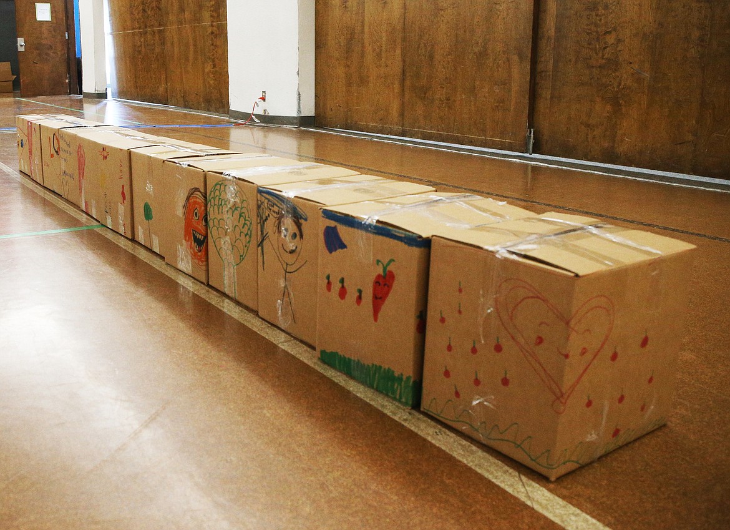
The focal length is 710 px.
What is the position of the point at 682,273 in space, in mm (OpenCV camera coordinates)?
(727, 19, 1616)

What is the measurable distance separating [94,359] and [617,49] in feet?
15.8

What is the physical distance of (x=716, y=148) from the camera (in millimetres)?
4984

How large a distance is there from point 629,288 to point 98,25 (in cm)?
1454

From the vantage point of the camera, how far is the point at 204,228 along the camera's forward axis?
8.53ft

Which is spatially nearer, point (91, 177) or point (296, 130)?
point (91, 177)

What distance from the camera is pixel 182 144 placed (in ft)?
11.1

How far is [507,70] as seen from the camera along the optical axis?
20.7 ft

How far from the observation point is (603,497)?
142 centimetres

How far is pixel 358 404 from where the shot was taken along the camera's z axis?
70.6 inches

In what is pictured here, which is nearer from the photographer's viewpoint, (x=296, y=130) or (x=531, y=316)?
(x=531, y=316)

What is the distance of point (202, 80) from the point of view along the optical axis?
36.1 ft

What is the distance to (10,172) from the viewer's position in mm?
5121

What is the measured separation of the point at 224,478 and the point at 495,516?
550 millimetres

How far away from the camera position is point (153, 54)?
1228 centimetres

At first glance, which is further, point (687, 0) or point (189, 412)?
point (687, 0)

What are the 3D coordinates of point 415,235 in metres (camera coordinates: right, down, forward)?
(0.12, -0.07, 1.66)

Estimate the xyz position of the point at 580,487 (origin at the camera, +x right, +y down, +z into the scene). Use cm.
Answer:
(44, 46, 145)

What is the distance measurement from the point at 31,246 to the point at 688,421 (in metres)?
2.74

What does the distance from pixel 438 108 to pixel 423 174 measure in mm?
2093

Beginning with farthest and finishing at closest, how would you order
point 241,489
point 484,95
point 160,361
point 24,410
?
point 484,95 > point 160,361 > point 24,410 > point 241,489

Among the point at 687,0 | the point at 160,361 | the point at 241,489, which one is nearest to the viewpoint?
the point at 241,489

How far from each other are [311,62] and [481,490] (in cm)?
796
